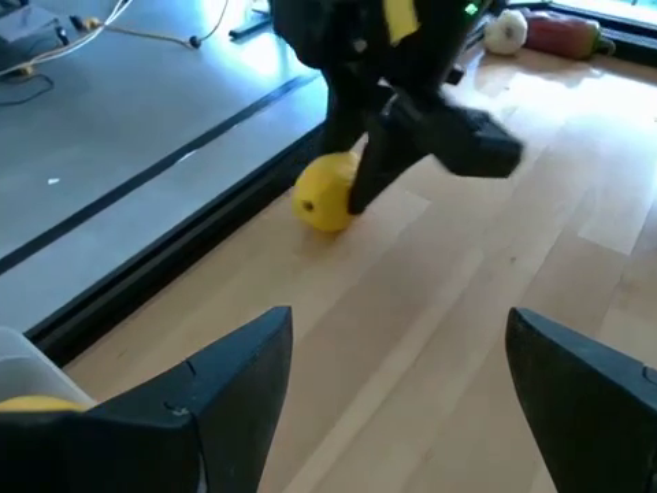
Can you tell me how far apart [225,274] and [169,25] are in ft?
9.914

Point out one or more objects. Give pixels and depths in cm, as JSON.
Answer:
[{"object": "garlic bulb", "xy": [508, 28], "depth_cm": 47.3}]

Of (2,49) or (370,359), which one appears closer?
(370,359)

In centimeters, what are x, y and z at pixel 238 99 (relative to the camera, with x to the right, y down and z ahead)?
(-42.5, -70.6, 216.5)

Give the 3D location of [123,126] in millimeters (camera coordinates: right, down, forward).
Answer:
(-914, -538, 2060)

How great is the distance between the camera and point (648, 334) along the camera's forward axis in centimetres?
24.7

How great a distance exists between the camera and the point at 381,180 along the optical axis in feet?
0.889

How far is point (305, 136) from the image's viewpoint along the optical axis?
1.231 feet

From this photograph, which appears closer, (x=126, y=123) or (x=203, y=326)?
(x=203, y=326)

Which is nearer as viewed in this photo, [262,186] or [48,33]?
[262,186]

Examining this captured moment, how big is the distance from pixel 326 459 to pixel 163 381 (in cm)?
17.0

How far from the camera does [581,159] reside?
362mm

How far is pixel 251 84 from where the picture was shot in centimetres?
226.6

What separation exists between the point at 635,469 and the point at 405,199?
291mm

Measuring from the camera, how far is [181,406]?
0.206 feet

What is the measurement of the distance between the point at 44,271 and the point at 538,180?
156.3 centimetres

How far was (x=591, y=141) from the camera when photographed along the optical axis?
379 mm

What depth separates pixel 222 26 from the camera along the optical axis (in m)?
2.767
